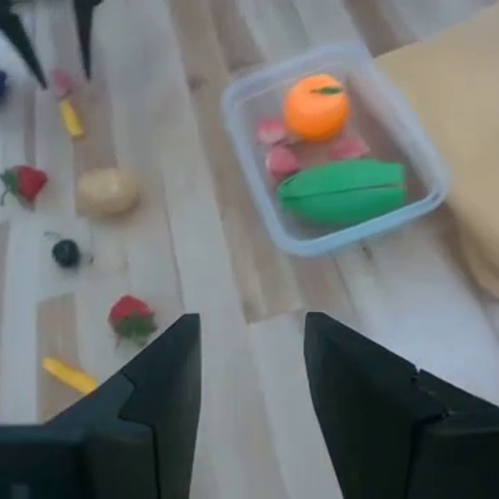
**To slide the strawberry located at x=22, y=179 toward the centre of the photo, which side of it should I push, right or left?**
Left

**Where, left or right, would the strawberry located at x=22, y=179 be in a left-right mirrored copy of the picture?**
Right

